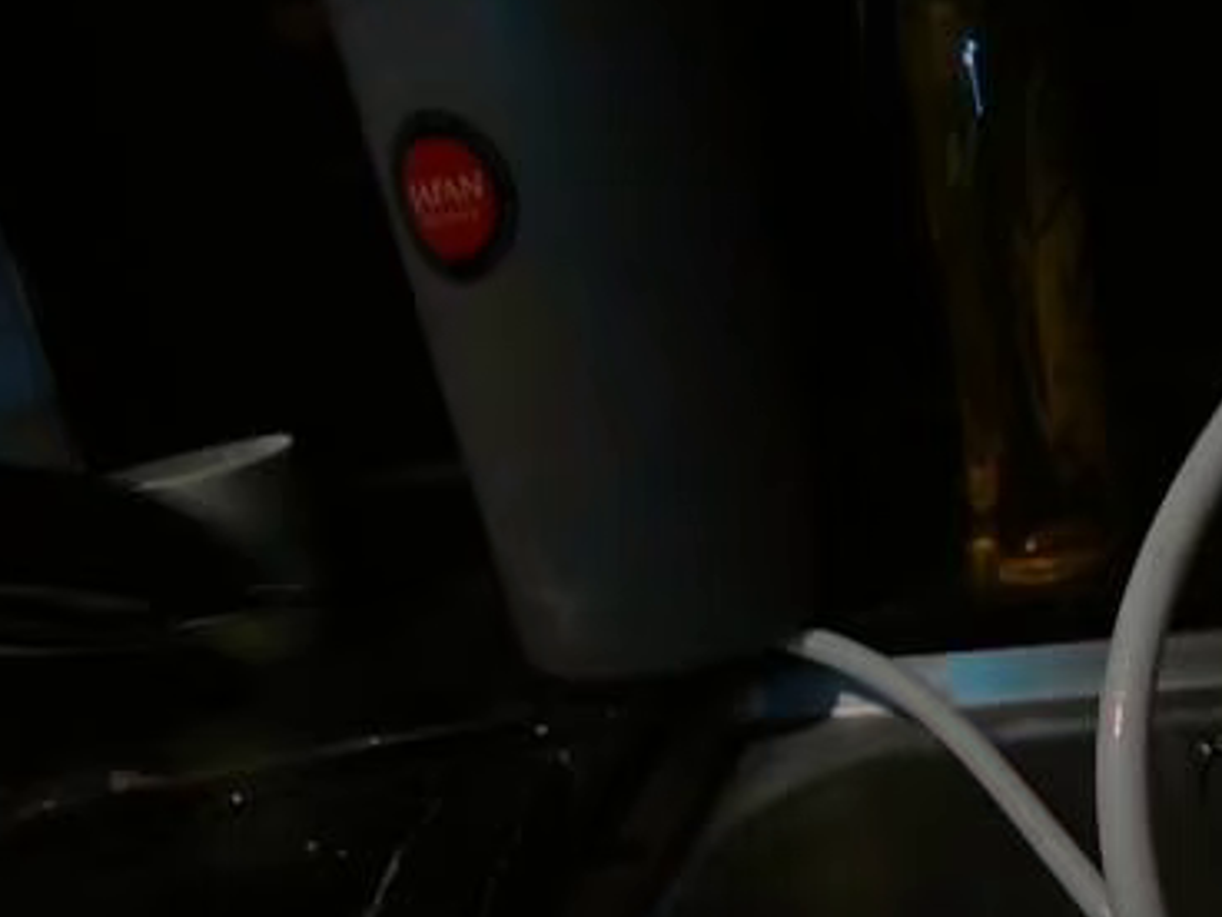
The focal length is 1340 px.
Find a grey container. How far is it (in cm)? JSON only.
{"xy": [539, 54], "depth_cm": 36.8}
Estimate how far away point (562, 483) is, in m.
0.41
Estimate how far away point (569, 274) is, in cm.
38.8
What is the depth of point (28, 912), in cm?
34.6
